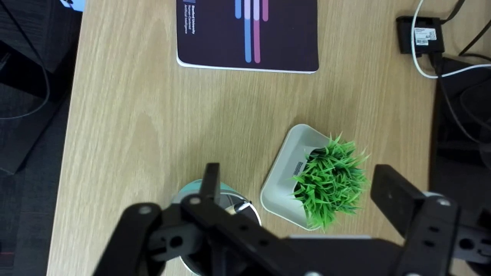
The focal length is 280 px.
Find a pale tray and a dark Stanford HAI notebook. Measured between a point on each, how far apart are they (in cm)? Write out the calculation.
Pale tray: pixel (275, 193), depth ≈ 41.0 cm
Dark Stanford HAI notebook: pixel (249, 42), depth ≈ 38.8 cm
Gap across the image ≈ 21.7 cm
Depth gap = 41.0 − 38.8 = 2.2 cm
Total distance = √(gap across the image² + depth gap²) = √(21.7² + 2.2²) = 21.8 cm
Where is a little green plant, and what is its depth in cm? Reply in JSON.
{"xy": [333, 184], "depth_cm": 34.2}
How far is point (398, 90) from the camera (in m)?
0.473
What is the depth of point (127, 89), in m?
0.348
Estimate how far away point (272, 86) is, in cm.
40.6
